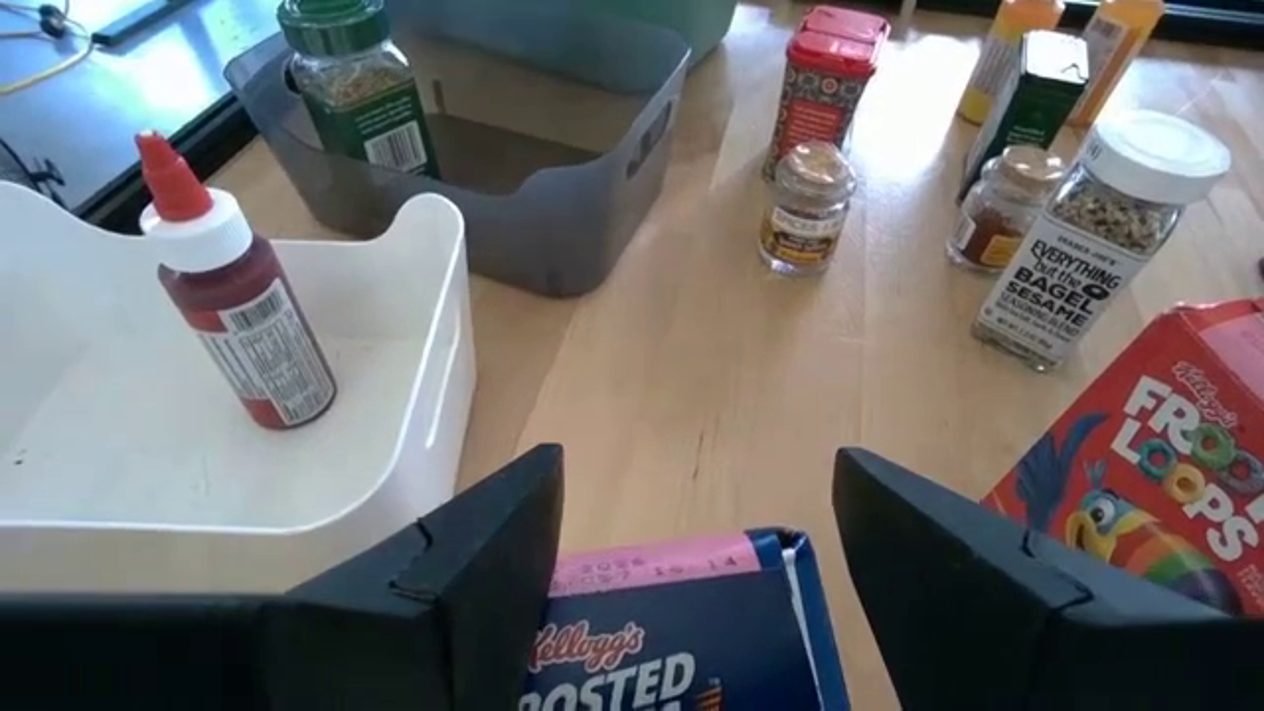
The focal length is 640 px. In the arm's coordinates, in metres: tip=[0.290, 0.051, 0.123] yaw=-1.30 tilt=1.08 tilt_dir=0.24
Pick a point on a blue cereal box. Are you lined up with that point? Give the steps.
Blue cereal box: at (686, 621)
Where the gripper would land if it went straight down: (649, 693)
Error right in the picture ≈ -0.002 m
Error up in the picture ≈ -0.022 m, ignoring height (the point only appears above the landing spot because of the viewpoint)
Picture right, in the arm's axes = (cos(yaw), sin(yaw)) = (cos(-1.30), sin(-1.30)) = (0.267, -0.964)
Picture up, in the arm's axes = (-sin(yaw), cos(yaw)) = (0.964, 0.267)
Move = error right × picture right + error up × picture up = -0.002 × (0.267, -0.964) + (-0.022) × (0.964, 0.267) = (-0.022, -0.004) m
New position = tip + move = (0.290, 0.051) + (-0.022, -0.004) = (0.268, 0.047) m
Distance to move = √((-0.022)² + (-0.004)²) = 0.022 m
Lined up (within 0.02 m)? 0.022 ≥ 0.02, so no
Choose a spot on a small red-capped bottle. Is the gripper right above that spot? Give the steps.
Small red-capped bottle: at (222, 275)
Where the gripper would land if it went straight down: (649, 693)
Error right in the picture ≈ -0.143 m
Error up in the picture ≈ 0.100 m
Picture right, in the arm's axes = (cos(yaw), sin(yaw)) = (cos(-1.30), sin(-1.30)) = (0.267, -0.964)
Picture up, in the arm's axes = (-sin(yaw), cos(yaw)) = (0.964, 0.267)
Move = error right × picture right + error up × picture up = -0.143 × (0.267, -0.964) + 0.100 × (0.964, 0.267) = (0.058, 0.165) m
New position = tip + move = (0.290, 0.051) + (0.058, 0.165) = (0.348, 0.216) m
Distance to move = √(0.058² + 0.165²) = 0.175 m
Lined up (within 0.02 m)? 0.175 ≥ 0.02, so no
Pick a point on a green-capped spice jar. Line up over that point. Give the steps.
Green-capped spice jar: at (348, 68)
Where the gripper would land if it went straight down: (649, 693)
Error right in the picture ≈ -0.137 m
Error up in the picture ≈ 0.226 m
Picture right, in the arm's axes = (cos(yaw), sin(yaw)) = (cos(-1.30), sin(-1.30)) = (0.267, -0.964)
Picture up, in the arm's axes = (-sin(yaw), cos(yaw)) = (0.964, 0.267)
Move = error right × picture right + error up × picture up = -0.137 × (0.267, -0.964) + 0.226 × (0.964, 0.267) = (0.181, 0.192) m
New position = tip + move = (0.290, 0.051) + (0.181, 0.192) = (0.471, 0.243) m
Distance to move = √(0.181² + 0.192²) = 0.264 m
Lined up before moving (within 0.02 m)? 0.264 ≥ 0.02, so no
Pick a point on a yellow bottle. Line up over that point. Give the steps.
Yellow bottle: at (984, 81)
Where the gripper would land if it went straight down: (649, 693)
Error right in the picture ≈ 0.229 m
Error up in the picture ≈ 0.367 m
Picture right, in the arm's axes = (cos(yaw), sin(yaw)) = (cos(-1.30), sin(-1.30)) = (0.267, -0.964)
Picture up, in the arm's axes = (-sin(yaw), cos(yaw)) = (0.964, 0.267)
Move = error right × picture right + error up × picture up = 0.229 × (0.267, -0.964) + 0.367 × (0.964, 0.267) = (0.415, -0.123) m
New position = tip + move = (0.290, 0.051) + (0.415, -0.123) = (0.705, -0.072) m
Distance to move = √(0.415² + (-0.123)²) = 0.433 m
Lined up before moving (within 0.02 m)? 0.433 ≥ 0.02, so no
